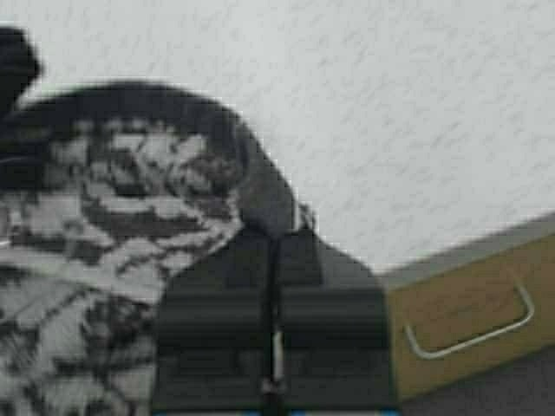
Question: How far apart are the spot at pixel 538,391 and the spot at pixel 82,190 in real space, point to point, in inches? Roughly is fine.
Answer: 37in

Question: How far off is the spot at pixel 538,391 from whoever took this picture, in inches? Roughly is fine.
Answer: 38in

Question: From the camera, how far is the spot at pixel 134,196, in inches? Roughly is fine.
Answer: 9in

Question: If I'm looking through this camera, how far away is the spot at pixel 82,190, in inches? Roughly is fine.
Answer: 9in

